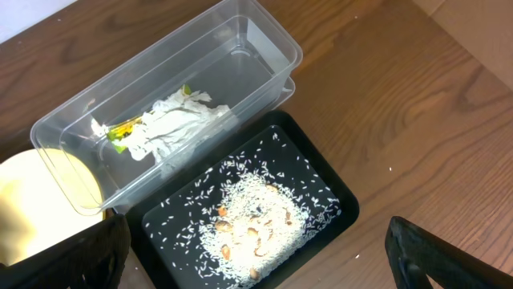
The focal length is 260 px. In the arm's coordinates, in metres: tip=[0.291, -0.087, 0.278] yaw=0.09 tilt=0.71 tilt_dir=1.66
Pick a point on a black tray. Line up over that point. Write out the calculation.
Black tray: pixel (157, 257)
Where the gripper would land: (255, 224)
Offset right in the picture ≈ -0.136 m
Offset up in the picture ≈ -0.045 m
Picture right, in the arm's axes = (cos(yaw), sin(yaw)) = (cos(0.09), sin(0.09)) = (0.996, 0.090)
Picture up, in the arm's axes = (-sin(yaw), cos(yaw)) = (-0.090, 0.996)
Move = offset right * picture right + offset up * picture up = -0.136 * (0.996, 0.090) + (-0.045) * (-0.090, 0.996) = (-0.131, -0.057) m
Target = tip + move = (0.291, -0.087) + (-0.131, -0.057) = (0.160, -0.144) m
Length of the move = sqrt((-0.131)^2 + (-0.057)^2) = 0.143 m
Lined up already (within 0.02 m)? 0.143 >= 0.02, so no
